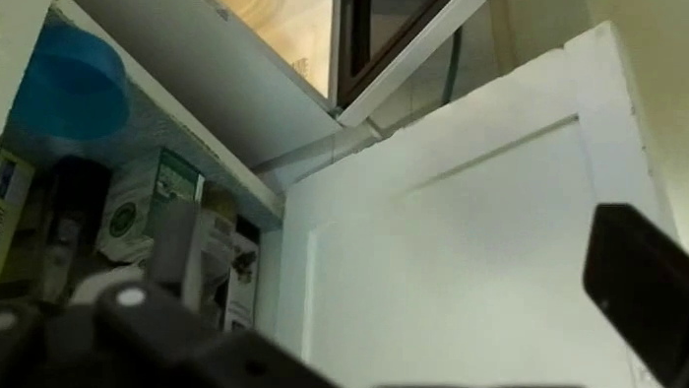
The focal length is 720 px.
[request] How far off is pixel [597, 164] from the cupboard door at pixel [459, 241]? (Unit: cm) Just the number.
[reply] 14
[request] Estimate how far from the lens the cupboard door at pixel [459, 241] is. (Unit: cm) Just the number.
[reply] 68
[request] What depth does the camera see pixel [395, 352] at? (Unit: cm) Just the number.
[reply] 67
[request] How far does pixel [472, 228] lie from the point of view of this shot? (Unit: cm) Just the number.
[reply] 67
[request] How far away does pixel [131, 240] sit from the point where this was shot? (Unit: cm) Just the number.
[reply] 72
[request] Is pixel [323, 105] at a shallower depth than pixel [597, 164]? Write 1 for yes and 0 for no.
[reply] 0
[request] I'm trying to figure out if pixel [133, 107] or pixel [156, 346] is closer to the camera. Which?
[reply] pixel [156, 346]
